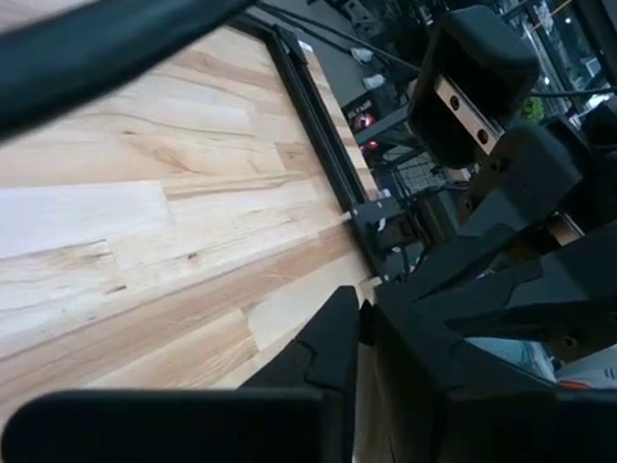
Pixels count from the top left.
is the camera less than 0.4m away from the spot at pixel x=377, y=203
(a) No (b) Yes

a

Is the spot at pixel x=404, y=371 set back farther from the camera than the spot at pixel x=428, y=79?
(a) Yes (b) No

b

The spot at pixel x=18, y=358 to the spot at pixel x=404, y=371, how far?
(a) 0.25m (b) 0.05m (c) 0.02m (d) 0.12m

a

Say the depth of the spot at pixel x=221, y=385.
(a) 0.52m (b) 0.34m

b

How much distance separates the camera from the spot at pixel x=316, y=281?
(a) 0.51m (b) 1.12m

a

